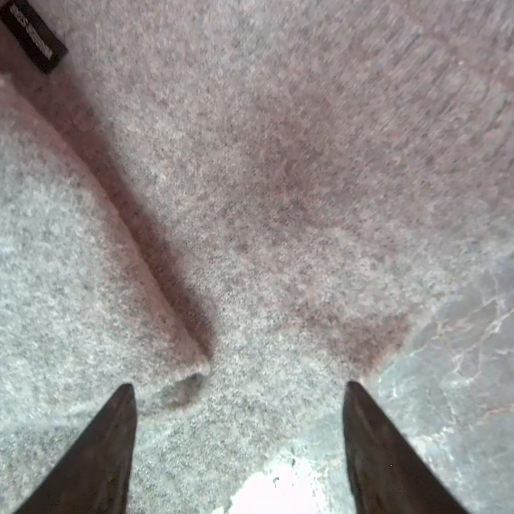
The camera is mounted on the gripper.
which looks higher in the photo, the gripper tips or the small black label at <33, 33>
the small black label at <33, 33>
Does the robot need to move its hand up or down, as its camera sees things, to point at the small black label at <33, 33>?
up
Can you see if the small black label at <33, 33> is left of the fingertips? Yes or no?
yes
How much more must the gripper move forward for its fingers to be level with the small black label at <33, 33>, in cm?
12.7 centimetres
